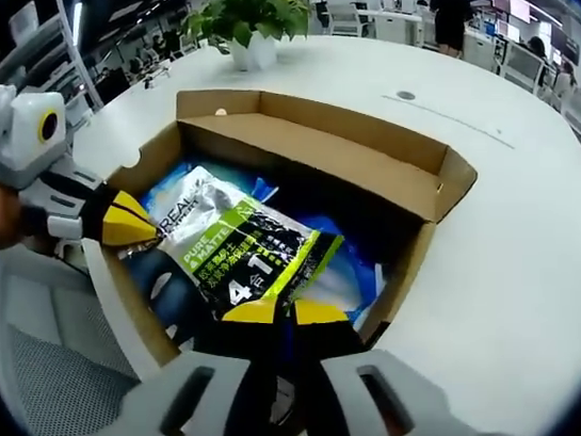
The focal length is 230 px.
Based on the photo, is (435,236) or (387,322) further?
(435,236)

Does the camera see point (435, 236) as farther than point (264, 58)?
No

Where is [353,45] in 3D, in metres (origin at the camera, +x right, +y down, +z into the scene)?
(0.248, -0.647, 0.641)

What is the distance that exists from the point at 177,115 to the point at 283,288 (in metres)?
0.246

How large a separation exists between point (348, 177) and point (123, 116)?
0.923m

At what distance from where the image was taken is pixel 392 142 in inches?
9.43

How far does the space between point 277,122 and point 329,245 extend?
9.01 inches

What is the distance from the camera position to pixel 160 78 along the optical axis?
35.00 inches

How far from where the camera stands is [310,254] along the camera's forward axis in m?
0.139

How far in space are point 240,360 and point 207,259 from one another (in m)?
0.095

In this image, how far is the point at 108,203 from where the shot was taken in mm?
138

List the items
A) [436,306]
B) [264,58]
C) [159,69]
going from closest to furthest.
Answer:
[436,306] → [264,58] → [159,69]

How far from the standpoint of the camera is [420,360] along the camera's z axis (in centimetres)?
13.2

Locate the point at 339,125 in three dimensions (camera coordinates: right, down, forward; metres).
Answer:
(0.066, -0.121, 0.274)

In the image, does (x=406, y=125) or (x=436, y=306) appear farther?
(x=406, y=125)

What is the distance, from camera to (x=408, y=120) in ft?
1.005

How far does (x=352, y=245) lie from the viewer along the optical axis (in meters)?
0.151

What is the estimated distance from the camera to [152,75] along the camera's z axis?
991 mm

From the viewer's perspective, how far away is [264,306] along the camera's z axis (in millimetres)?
100

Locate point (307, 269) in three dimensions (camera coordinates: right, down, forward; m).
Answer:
(0.010, 0.031, 0.135)

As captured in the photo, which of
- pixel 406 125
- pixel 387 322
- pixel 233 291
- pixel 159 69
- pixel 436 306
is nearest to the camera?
pixel 387 322

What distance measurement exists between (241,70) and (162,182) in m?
0.542

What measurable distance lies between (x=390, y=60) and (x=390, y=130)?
48.7 centimetres
